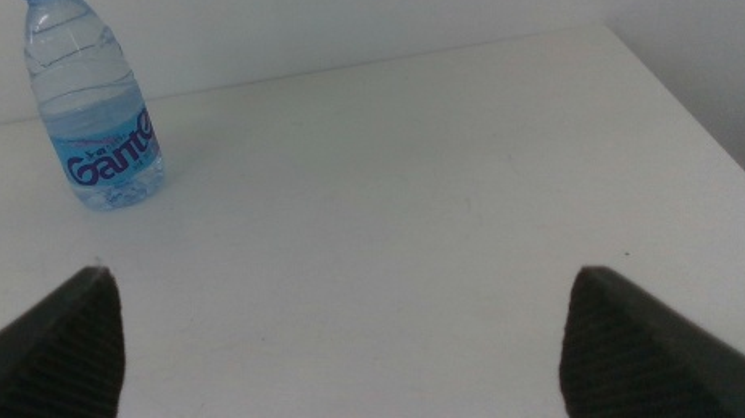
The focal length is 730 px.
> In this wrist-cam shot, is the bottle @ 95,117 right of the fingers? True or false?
False.
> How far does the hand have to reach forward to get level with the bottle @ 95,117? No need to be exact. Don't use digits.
Thirty-four centimetres.
